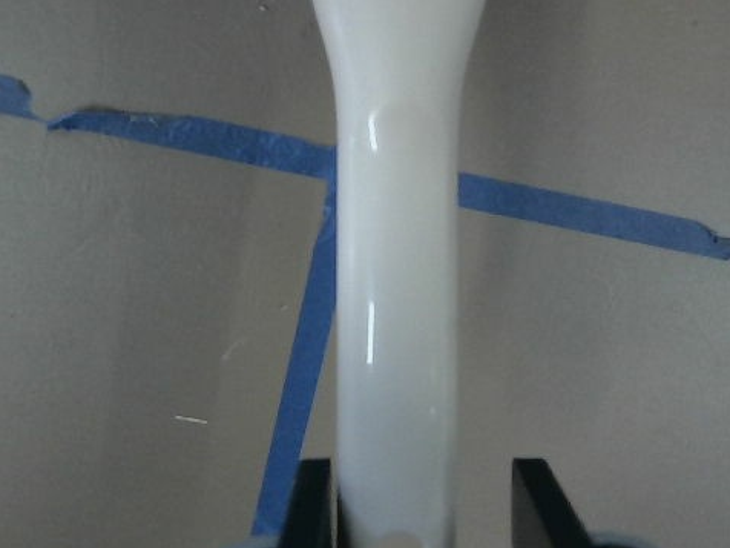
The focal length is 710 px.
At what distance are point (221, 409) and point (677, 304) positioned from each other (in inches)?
5.57

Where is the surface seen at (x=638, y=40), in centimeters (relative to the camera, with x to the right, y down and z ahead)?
(7.1, -6.0, 17.9)

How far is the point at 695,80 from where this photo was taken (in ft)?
0.602

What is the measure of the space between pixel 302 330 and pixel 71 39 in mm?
99

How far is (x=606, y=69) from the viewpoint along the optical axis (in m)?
0.182

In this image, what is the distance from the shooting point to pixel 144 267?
200 mm

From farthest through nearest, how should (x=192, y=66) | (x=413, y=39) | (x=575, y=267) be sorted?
(x=575, y=267) → (x=192, y=66) → (x=413, y=39)

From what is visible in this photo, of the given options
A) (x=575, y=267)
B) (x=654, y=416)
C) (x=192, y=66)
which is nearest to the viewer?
(x=192, y=66)

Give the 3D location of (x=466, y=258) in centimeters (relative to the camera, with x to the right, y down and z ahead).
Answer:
(2.9, -0.4, 20.3)

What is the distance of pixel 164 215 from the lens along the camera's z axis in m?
0.194

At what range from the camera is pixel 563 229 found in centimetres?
20.0

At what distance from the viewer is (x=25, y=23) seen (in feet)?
0.565

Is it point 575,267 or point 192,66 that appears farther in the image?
point 575,267

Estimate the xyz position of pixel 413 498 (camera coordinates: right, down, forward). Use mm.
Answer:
(9, 42, 135)

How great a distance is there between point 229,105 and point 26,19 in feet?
0.172

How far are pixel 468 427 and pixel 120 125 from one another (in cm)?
13.7

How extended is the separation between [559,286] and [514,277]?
0.045 feet

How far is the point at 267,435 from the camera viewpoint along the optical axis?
22.5 cm

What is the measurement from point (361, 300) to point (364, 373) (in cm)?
1.4

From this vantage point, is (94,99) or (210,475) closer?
(94,99)

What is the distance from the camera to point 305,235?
198mm

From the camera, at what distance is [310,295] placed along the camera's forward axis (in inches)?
8.10

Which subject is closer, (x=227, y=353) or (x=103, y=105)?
(x=103, y=105)
